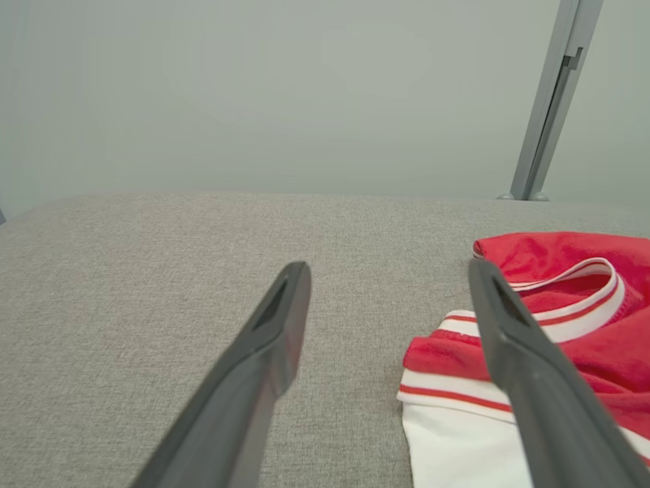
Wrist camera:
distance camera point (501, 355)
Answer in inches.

Around 3.0 in.

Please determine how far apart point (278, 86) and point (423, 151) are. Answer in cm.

Just about 26.3 cm.

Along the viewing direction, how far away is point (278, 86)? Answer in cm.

About 65.5 cm.

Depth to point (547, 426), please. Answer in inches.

The depth is 2.3 in.

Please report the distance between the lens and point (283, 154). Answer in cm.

71.6 cm or so.

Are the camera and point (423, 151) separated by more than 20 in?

Yes

